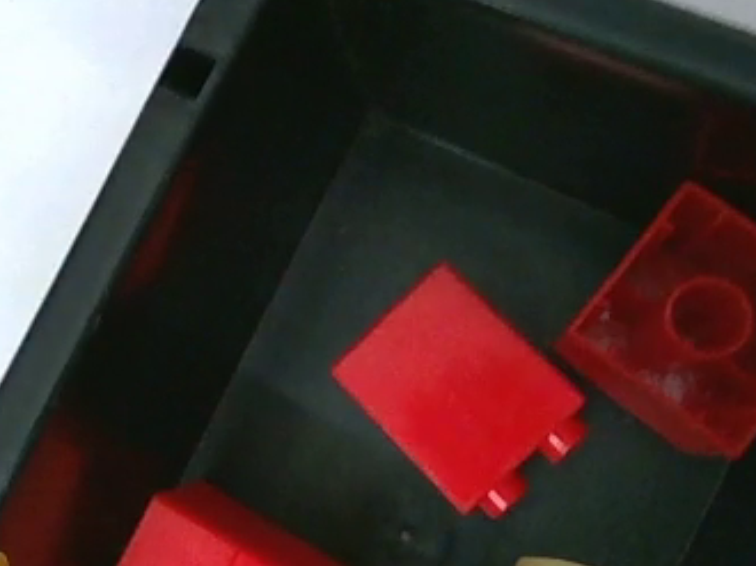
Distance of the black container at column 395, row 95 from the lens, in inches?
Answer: It's roughly 7.2 in from the lens.
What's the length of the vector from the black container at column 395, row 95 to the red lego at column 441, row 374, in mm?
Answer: Estimated: 57 mm.
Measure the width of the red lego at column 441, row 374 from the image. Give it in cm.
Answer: It's about 3.7 cm across.
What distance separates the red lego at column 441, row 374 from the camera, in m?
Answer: About 0.174 m from the camera.
